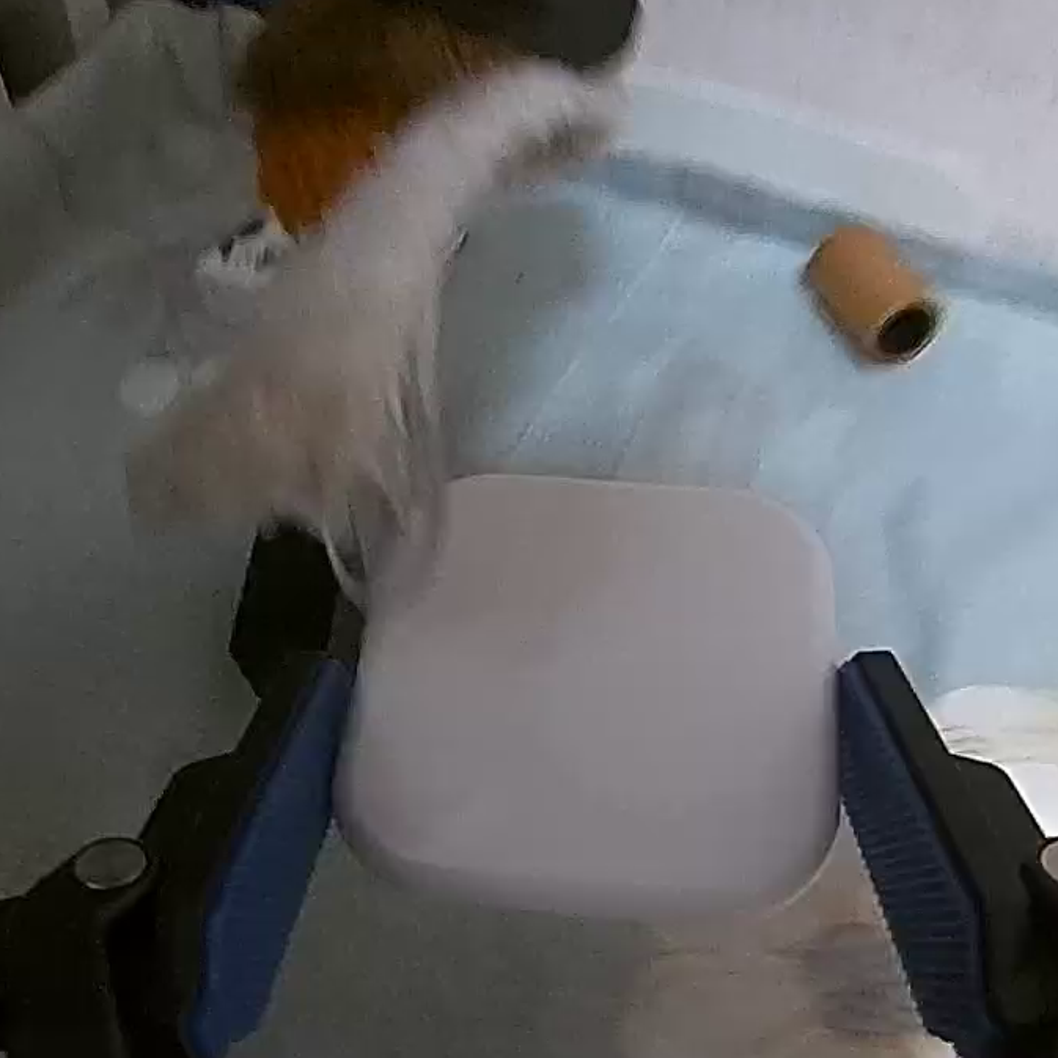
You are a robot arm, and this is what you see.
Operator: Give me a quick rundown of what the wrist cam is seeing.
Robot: A gripper with black and blue jaws has a smooth white rounded-square object between them, over a light blue surface. A short brown tube lies toward the upper right, and something furry in white and orange-brown is blurred at the upper left. The image is fairly soft and grainy.
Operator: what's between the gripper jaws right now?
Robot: a smooth white rounded-square object
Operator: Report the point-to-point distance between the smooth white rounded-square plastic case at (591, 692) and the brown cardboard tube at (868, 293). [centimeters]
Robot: 15.7cm
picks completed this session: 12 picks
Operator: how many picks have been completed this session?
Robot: 12 picks
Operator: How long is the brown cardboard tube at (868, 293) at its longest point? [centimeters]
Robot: 4.1cm
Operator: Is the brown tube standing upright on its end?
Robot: No, it's lying on its side.
